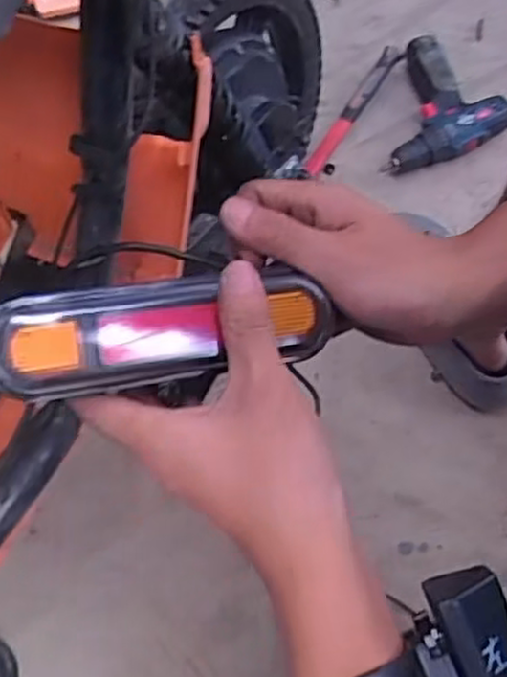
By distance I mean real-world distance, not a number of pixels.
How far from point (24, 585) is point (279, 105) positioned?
1.884 feet

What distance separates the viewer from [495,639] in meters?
0.310

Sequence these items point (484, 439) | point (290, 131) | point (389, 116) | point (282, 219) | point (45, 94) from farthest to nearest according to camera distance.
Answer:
point (389, 116)
point (484, 439)
point (290, 131)
point (45, 94)
point (282, 219)

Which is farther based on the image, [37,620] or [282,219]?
[37,620]

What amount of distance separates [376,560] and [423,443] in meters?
0.138

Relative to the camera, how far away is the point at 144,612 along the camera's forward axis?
2.694ft

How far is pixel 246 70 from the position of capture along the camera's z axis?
776mm

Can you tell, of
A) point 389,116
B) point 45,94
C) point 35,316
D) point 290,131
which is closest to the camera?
point 35,316

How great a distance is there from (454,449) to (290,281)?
0.556 metres

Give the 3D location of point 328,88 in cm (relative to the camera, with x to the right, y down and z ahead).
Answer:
(11.2, -37.3, 112.4)

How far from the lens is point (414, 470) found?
2.758ft

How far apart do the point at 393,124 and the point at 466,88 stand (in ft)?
0.387

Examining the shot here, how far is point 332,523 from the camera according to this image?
0.301 meters

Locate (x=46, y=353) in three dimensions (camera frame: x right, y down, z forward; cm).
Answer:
(-8.6, 0.6, 32.4)

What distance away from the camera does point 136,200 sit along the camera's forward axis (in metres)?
0.588

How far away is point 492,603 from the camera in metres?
0.313

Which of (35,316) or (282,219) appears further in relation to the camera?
(282,219)

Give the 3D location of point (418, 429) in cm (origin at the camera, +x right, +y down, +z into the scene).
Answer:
(18.6, 10.2, 86.2)

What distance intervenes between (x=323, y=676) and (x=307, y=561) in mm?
40

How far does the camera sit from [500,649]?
309mm

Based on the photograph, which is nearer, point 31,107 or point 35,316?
point 35,316

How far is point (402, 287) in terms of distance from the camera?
0.350m

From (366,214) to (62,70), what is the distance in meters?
0.307
